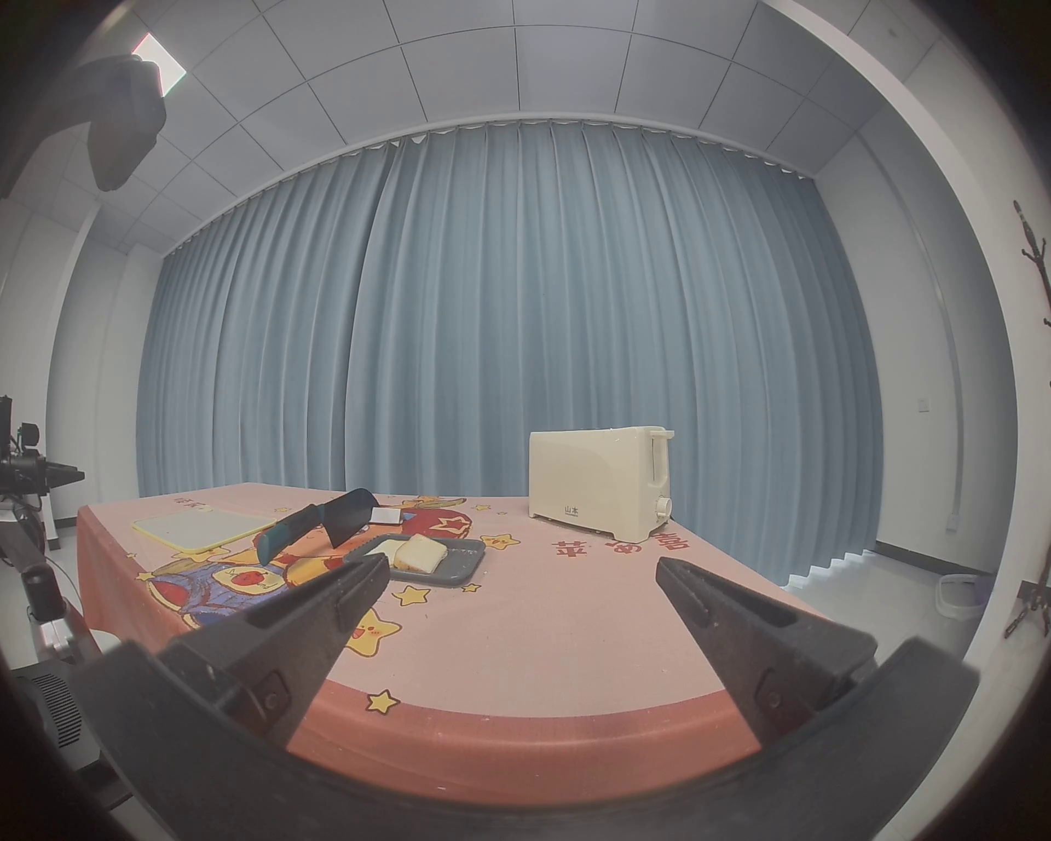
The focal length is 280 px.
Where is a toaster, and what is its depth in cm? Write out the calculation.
Position in the image: (600, 480)
Endpoints: (601, 429), (601, 531)
Size in the image = 531 - 429 = 102 px
Physical size ~ 15.0 cm
Distance = focal length * physical size / size in the image = 280 * 15.0 / 102 = 41.2 cm
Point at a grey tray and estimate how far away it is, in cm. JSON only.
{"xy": [461, 562], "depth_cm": 31.5}
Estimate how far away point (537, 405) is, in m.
1.205
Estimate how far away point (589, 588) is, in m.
0.253
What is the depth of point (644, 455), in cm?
36.9
